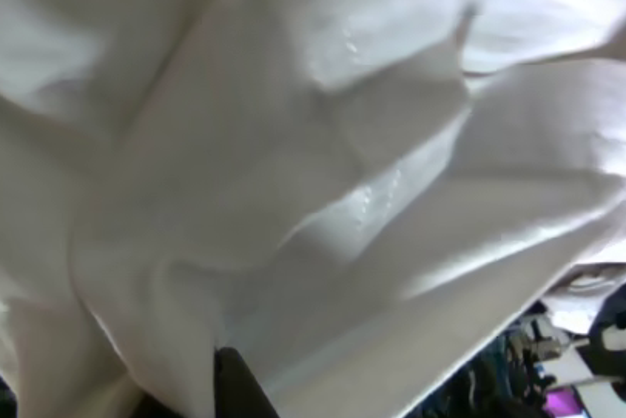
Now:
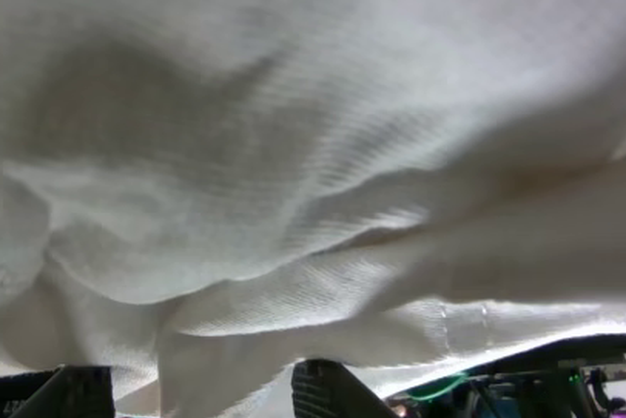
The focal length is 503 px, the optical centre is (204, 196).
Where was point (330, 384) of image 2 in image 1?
on the gripper
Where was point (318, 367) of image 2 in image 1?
on the gripper
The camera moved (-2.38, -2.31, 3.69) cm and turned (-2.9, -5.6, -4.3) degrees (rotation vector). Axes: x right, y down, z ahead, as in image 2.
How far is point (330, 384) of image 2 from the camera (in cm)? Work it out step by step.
Same point in image 1: it moves with the camera, so can't triangulate
Depth ~ 7.5 cm
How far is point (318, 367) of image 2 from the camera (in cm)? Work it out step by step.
Same point in image 1: it moves with the camera, so can't triangulate
Depth ~ 8.1 cm
